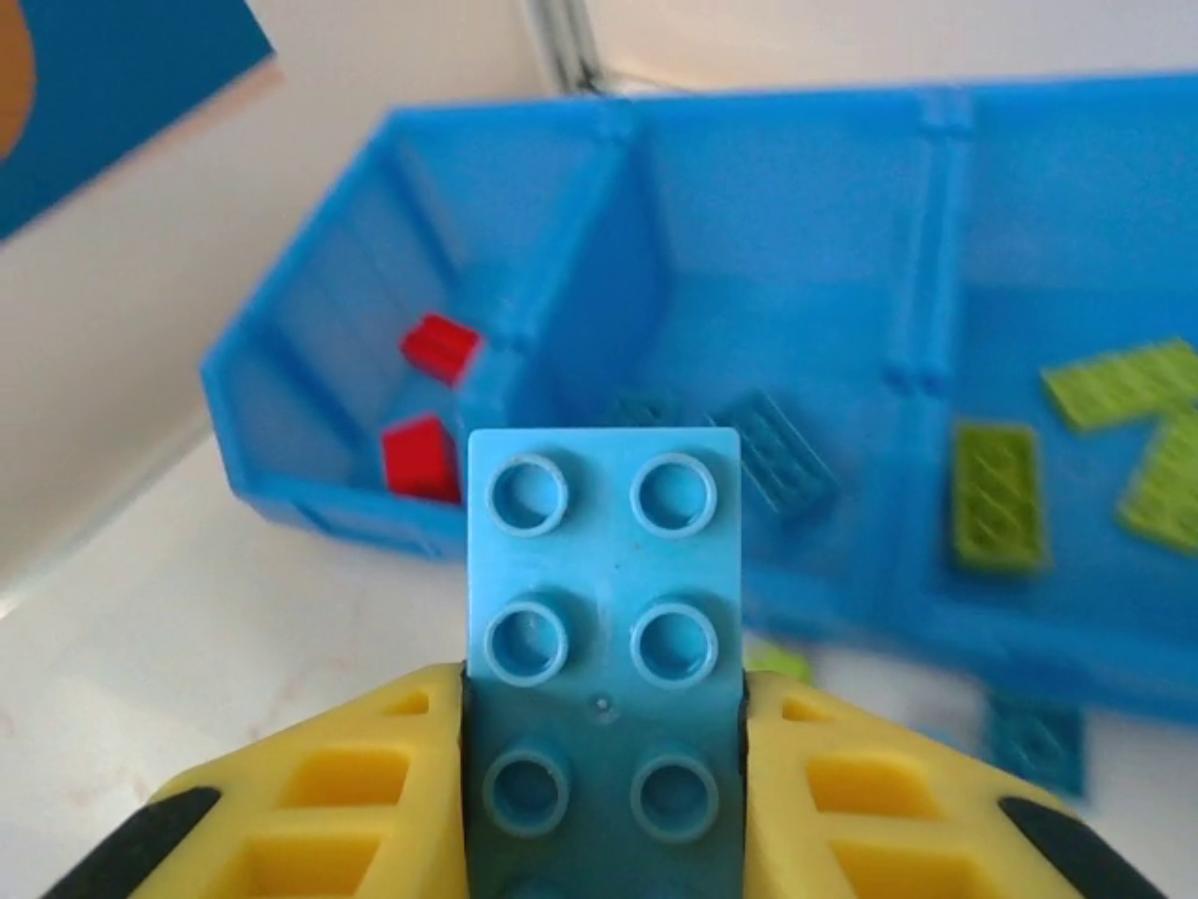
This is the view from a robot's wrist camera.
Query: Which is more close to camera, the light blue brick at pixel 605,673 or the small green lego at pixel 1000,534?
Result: the light blue brick
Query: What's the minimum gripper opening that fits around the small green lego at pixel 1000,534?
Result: 3.4 cm
